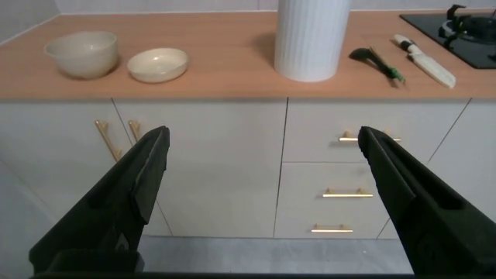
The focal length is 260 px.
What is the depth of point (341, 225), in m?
0.875
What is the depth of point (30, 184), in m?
0.759
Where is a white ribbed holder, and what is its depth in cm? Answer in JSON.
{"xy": [311, 35], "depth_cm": 45.3}
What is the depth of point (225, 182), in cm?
71.9
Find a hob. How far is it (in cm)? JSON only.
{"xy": [465, 22], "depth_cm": 70.1}
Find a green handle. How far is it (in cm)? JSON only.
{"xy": [394, 74], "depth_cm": 51.3}
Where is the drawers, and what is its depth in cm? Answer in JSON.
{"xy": [349, 167], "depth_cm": 66.5}
